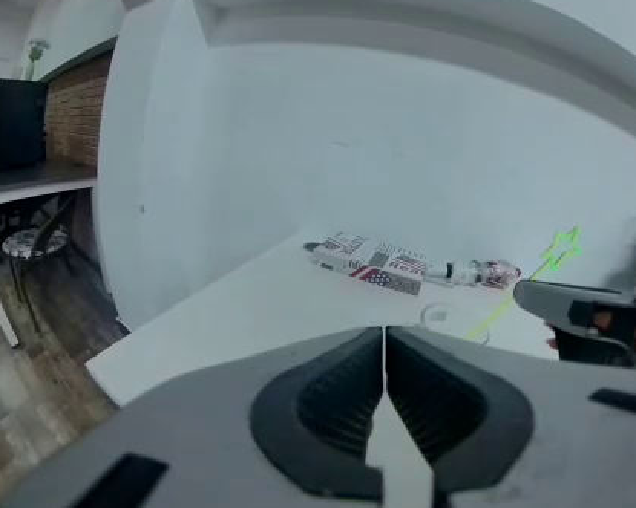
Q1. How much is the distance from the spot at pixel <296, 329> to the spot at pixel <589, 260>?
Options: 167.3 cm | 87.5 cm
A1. 87.5 cm

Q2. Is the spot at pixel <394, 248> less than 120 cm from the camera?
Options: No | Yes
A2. Yes

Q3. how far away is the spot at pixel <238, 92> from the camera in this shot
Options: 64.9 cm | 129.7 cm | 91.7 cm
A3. 64.9 cm

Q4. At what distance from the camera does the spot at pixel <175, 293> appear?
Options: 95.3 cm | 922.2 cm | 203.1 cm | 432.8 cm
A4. 95.3 cm

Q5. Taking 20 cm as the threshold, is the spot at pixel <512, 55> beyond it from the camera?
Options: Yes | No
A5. Yes

